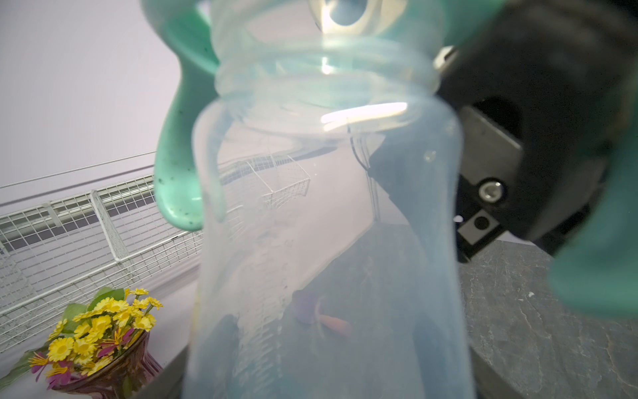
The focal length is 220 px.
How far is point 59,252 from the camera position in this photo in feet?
1.235

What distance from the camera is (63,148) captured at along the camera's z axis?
36.7cm

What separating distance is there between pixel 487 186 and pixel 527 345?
18.19 inches

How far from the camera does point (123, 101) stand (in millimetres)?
400

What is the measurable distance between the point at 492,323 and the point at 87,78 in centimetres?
81.2

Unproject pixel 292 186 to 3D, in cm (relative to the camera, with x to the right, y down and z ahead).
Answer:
(-1.1, -0.4, 8.6)

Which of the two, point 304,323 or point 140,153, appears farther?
point 140,153

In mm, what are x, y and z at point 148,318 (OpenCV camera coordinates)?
(-227, 148, 292)

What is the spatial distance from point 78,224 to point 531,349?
78.1 centimetres

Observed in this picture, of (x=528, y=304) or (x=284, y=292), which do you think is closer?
(x=284, y=292)

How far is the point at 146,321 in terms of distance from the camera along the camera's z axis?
287 mm

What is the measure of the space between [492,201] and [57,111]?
0.575m

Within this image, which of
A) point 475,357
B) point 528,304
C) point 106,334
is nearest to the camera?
point 475,357

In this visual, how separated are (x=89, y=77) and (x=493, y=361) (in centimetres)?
79.0

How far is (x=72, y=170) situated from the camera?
0.364 metres

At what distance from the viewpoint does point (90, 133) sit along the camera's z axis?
1.258 feet

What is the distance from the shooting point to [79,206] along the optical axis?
370 mm

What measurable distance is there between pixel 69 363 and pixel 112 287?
7.9cm

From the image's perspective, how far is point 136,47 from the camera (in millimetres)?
397

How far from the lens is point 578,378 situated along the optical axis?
1.031 ft

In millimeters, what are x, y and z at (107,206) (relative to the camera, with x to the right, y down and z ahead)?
(-390, 17, 406)

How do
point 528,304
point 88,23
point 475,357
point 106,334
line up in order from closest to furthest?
point 475,357, point 106,334, point 88,23, point 528,304
